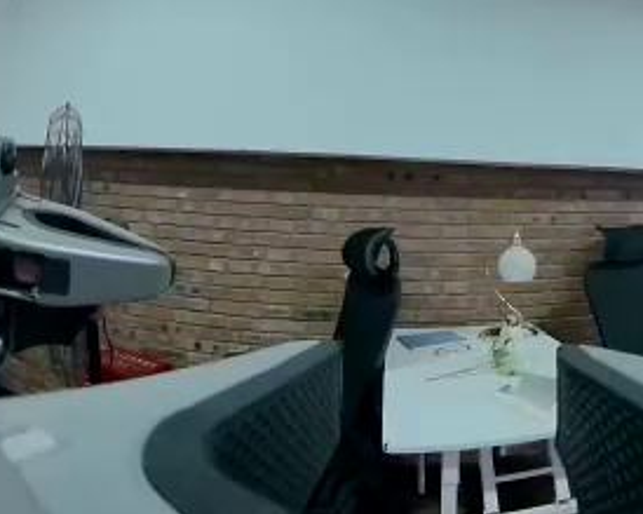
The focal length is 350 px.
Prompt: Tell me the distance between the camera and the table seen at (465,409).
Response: 0.74 metres

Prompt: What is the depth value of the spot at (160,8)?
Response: 1.48 metres

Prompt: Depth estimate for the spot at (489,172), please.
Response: 1.35 metres

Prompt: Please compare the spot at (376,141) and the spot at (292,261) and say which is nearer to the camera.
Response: the spot at (376,141)

